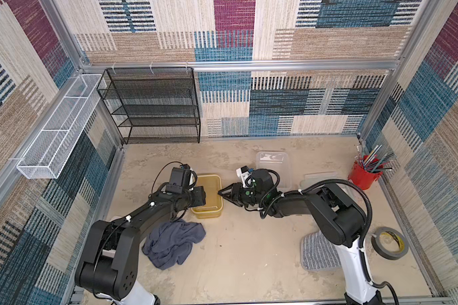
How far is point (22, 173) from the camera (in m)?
0.644
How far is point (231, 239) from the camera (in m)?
0.921
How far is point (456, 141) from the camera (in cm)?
74.2
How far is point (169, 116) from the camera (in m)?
1.164
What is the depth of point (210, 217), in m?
0.982
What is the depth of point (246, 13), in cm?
83.0
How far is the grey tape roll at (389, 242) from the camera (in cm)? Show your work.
Endpoints: (389, 226), (389, 258)
Physical size ≈ 11.4 cm
Size in pixels = 258 − 226 = 32 px
Focal length ≈ 250 px
Depth = focal length × physical size / size in pixels = 250 × 11.4 / 32 = 89.1 cm
